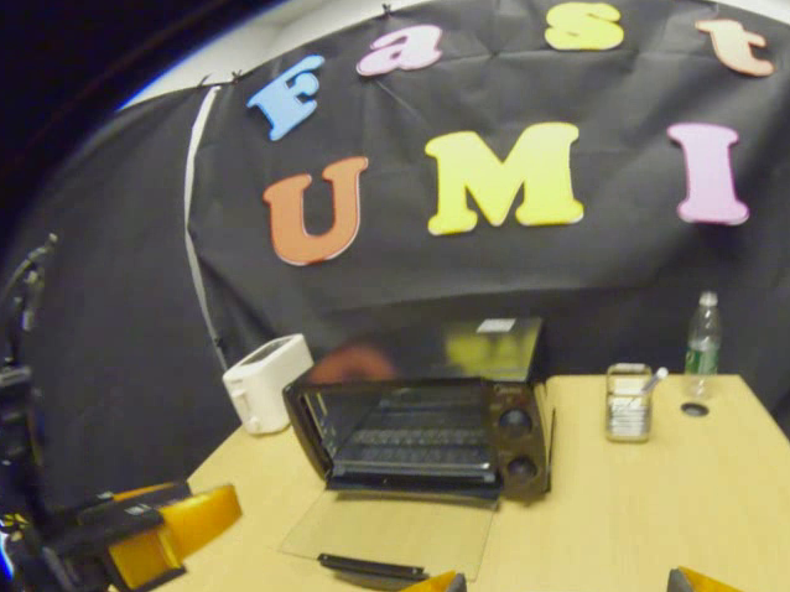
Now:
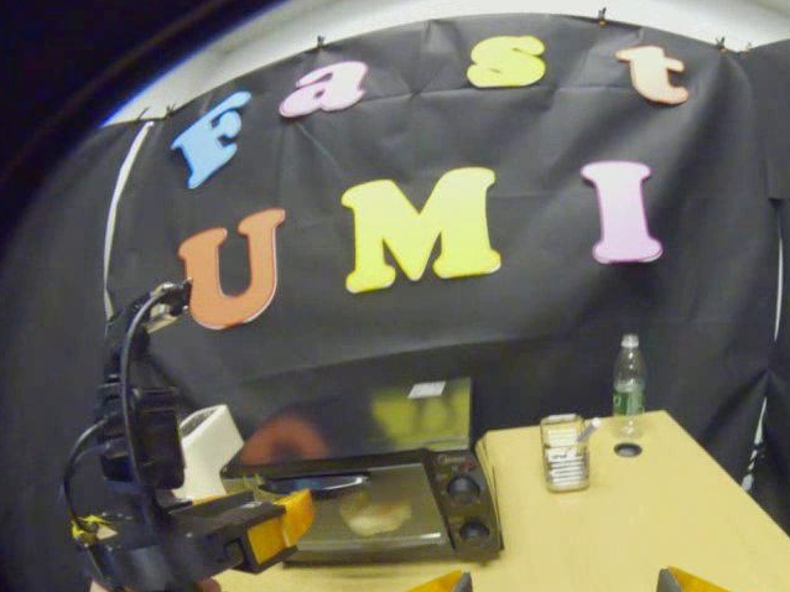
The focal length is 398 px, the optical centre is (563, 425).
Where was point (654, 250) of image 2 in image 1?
[740, 214]
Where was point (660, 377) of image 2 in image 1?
[738, 341]
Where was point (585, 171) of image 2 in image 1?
[671, 131]
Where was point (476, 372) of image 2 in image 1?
[549, 313]
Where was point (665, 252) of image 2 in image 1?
[751, 216]
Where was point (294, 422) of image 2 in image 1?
[364, 349]
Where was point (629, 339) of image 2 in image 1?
[708, 297]
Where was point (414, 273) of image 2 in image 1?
[496, 218]
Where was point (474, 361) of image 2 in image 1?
[550, 304]
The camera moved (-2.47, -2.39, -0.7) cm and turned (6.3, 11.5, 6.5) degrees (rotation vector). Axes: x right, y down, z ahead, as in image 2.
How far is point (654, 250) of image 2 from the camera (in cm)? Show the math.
Same point in image 1: (740, 214)
Lens distortion: too large to triangulate
Depth by eye ≈ 84.4 cm
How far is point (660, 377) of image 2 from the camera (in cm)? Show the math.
Same point in image 1: (738, 341)
Lens distortion: too large to triangulate
Depth by eye ≈ 98.9 cm
